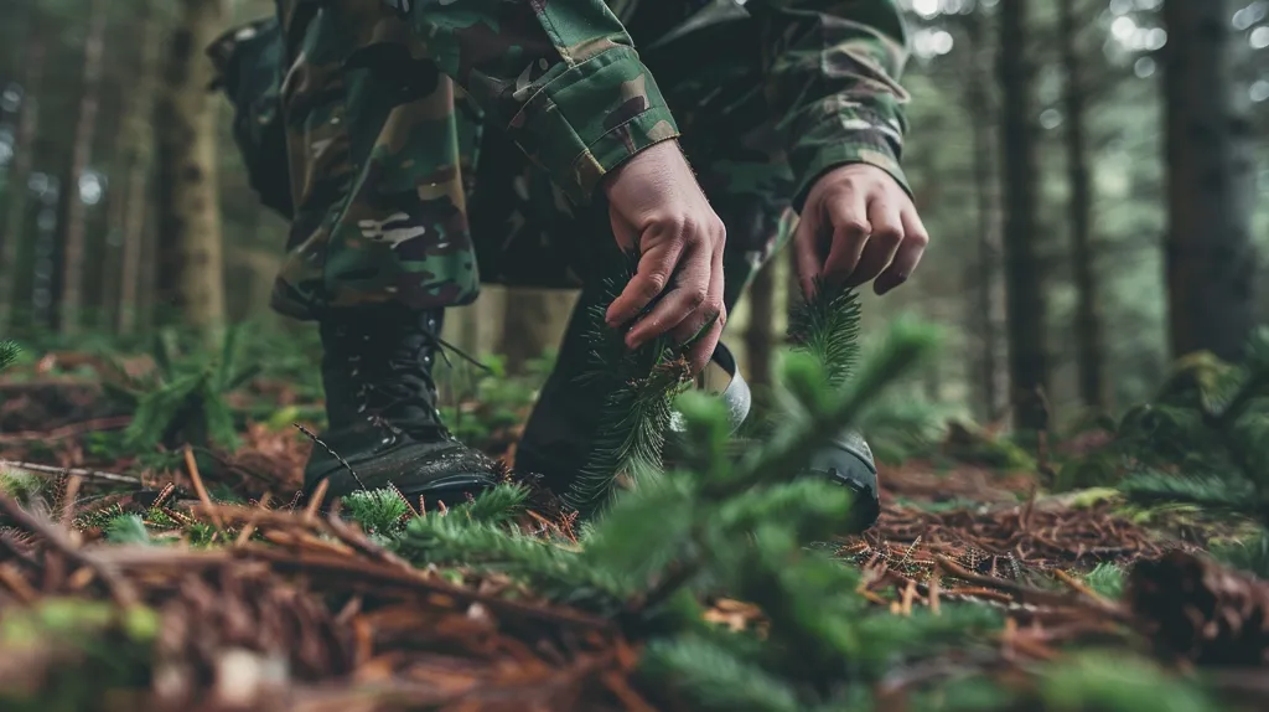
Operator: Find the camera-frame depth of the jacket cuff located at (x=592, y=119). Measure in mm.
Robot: 897 mm.
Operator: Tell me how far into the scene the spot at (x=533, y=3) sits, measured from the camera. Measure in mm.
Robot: 932 mm.
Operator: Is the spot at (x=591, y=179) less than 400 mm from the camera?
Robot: Nope.
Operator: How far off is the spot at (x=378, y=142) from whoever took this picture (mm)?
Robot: 1155 mm.
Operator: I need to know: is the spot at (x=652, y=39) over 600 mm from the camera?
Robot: Yep.
